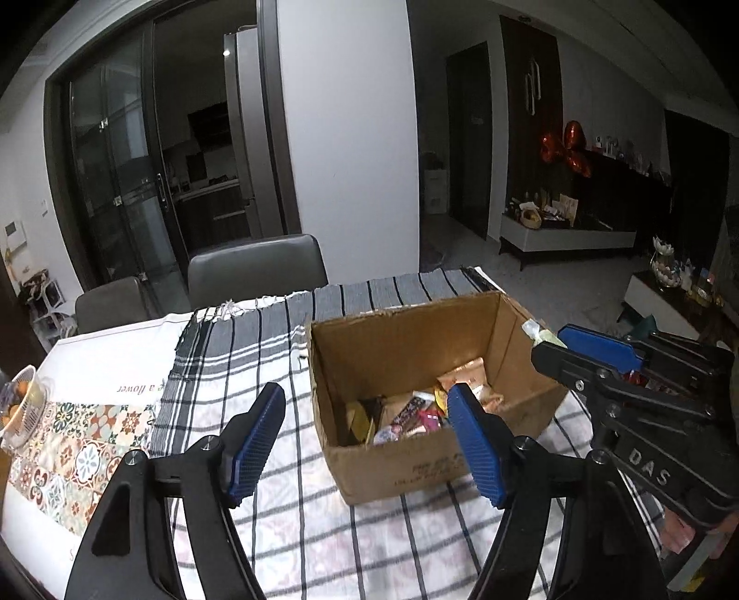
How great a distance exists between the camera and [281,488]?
28.3 centimetres

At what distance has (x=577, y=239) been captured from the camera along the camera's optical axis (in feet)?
6.62

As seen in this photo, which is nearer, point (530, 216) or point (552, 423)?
point (552, 423)

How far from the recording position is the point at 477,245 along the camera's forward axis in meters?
2.60

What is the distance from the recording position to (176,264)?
4.527 ft

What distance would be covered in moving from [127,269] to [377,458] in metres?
1.92

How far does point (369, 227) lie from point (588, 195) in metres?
2.40

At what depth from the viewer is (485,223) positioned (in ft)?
8.62

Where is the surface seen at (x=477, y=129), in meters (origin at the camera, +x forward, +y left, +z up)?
(2.268, -1.127, 1.874)

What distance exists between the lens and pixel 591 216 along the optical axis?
2.12 m

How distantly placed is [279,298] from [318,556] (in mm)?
532

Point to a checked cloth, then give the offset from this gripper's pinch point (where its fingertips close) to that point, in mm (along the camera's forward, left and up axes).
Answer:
(277,517), offset (121, 101, -197)

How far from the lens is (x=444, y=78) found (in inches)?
96.44

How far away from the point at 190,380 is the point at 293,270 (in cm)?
36.0

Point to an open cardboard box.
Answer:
(517, 333)

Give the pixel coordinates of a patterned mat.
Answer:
[79,462]

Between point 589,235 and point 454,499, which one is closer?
point 454,499

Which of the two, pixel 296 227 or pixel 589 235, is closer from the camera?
pixel 296 227

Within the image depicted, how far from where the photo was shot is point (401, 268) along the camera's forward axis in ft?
5.08

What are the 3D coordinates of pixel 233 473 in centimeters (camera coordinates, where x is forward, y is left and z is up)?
(7.0, 4.0, -4.8)
